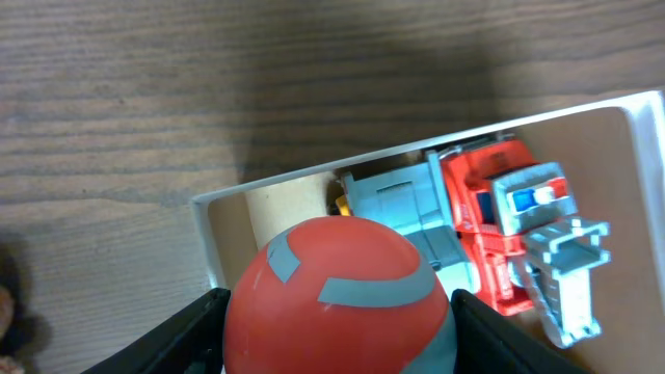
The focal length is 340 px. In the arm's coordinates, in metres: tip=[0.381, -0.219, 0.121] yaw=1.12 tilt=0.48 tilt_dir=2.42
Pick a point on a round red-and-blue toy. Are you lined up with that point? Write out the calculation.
Round red-and-blue toy: at (340, 310)
Where the gripper would land: (333, 306)
Offset right in the picture ≈ -0.001 m
Offset up in the picture ≈ 0.006 m
Picture right, in the arm's axes = (cos(yaw), sin(yaw)) = (cos(1.12), sin(1.12)) = (0.436, 0.900)
Picture up, in the arm's axes = (-sin(yaw), cos(yaw)) = (-0.900, 0.436)
Move = offset right * picture right + offset up * picture up = -0.001 * (0.436, 0.900) + 0.006 * (-0.900, 0.436) = (-0.006, 0.002) m
New position = tip + move = (0.381, -0.219) + (-0.006, 0.002) = (0.375, -0.217) m
Distance to move = sqrt((-0.006)^2 + 0.002^2) = 0.006 m
Lined up (within 0.02 m)? 0.006 < 0.02, so yes
